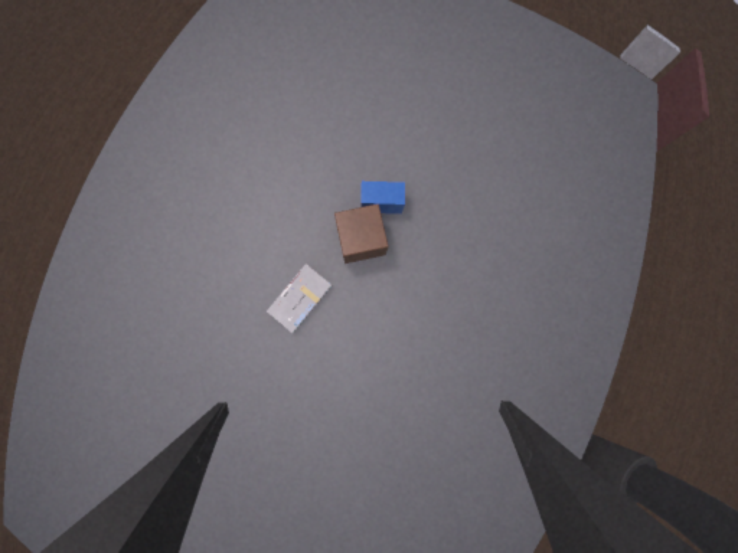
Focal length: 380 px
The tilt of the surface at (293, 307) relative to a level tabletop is 0 degrees.
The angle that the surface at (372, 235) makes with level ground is 0 degrees.
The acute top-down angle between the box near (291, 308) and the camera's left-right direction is 51 degrees.
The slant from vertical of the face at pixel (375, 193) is 90 degrees.
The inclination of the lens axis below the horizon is 82 degrees.
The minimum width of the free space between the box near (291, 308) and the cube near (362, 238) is 0.034 m.
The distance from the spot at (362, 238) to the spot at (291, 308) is 0.134 m.
